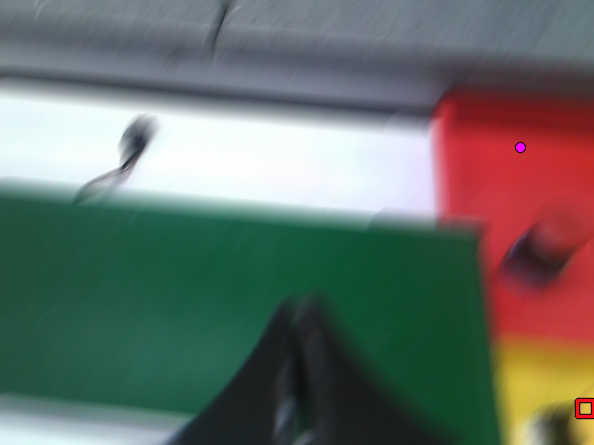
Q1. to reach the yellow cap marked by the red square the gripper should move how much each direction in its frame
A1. Right 16.0 cm, down 12.3 cm, forward 10.6 cm

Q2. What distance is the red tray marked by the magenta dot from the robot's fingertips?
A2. 42.9 cm

